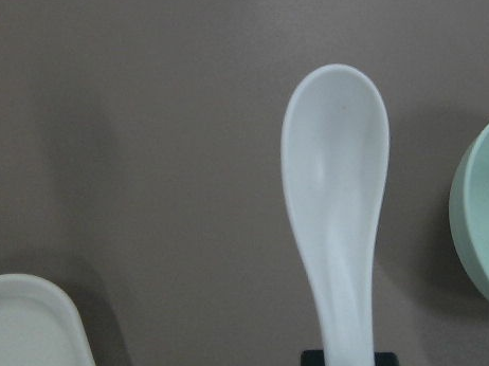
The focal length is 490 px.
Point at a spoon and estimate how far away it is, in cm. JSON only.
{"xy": [337, 128], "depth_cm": 18.5}
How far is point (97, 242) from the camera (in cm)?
25.8
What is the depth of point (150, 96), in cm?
29.2
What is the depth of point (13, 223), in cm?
25.1
